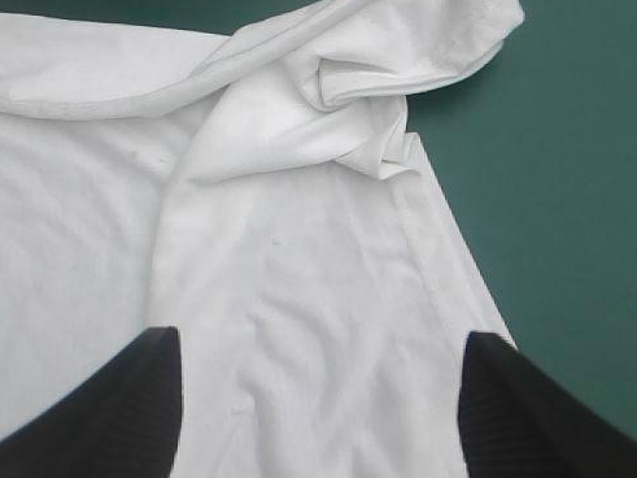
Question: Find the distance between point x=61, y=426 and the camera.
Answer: 3.3in

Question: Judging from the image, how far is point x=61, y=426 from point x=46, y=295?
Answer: 11.3in

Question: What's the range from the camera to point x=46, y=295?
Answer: 13.7in

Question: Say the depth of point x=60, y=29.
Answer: 14.5in

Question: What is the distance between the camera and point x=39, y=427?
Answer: 3.3in

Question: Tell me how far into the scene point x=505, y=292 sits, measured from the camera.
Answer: 13.4in

